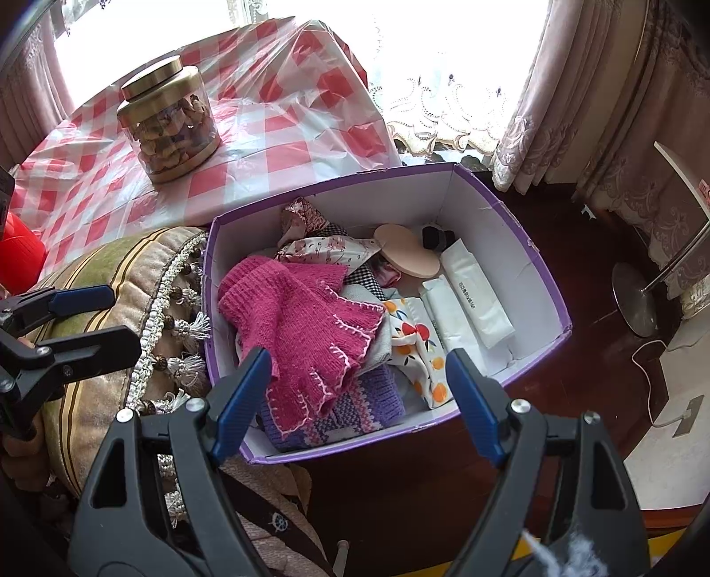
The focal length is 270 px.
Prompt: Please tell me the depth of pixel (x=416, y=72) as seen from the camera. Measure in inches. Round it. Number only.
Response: 29

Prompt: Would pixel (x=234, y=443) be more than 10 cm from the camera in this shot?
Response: No

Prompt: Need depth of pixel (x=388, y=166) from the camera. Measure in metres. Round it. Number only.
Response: 0.34

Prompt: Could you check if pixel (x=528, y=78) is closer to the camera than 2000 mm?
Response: Yes

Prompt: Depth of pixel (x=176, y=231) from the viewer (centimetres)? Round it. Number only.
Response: 25

